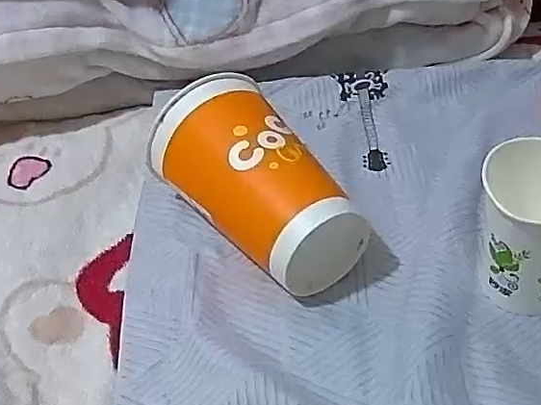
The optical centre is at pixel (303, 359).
Compute the position of the orange paper cup relative to the camera in centimeters. Axis convention: x right, y down, z forward. (-4.6, -9.1, 40.0)
